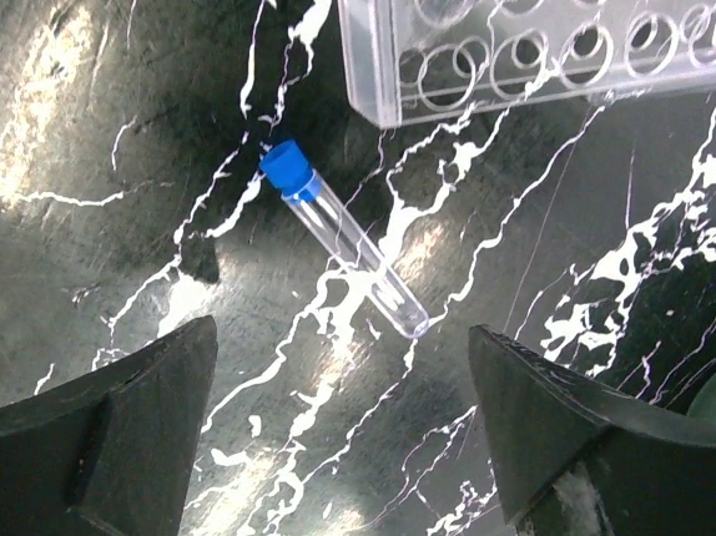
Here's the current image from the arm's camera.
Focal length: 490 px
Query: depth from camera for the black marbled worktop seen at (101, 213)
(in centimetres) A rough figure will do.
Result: 15 cm
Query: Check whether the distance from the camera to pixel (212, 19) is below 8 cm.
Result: no
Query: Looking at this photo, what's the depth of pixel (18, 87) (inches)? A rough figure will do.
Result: 5 in
